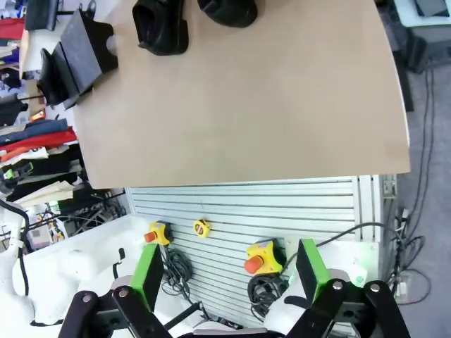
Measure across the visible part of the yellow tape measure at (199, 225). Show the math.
True size ≈ 5.9 cm
Opposite edges: (195, 221), (207, 234)
Size in pixels = sqrt((207 - 195)^2 + (234 - 221)^2) = 18 px
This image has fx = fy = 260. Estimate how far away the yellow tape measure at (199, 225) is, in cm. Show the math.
Distance from the camera = focal length * true size / size in pixels = 260 * 5.9 / 18 = 85.2 cm
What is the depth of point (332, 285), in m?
0.100
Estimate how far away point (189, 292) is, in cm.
104.7
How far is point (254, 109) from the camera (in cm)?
44.5
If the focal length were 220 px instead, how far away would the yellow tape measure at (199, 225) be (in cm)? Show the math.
Distance from the camera = focal length * true size / size in pixels = 220 * 5.9 / 18 = 72.1 cm
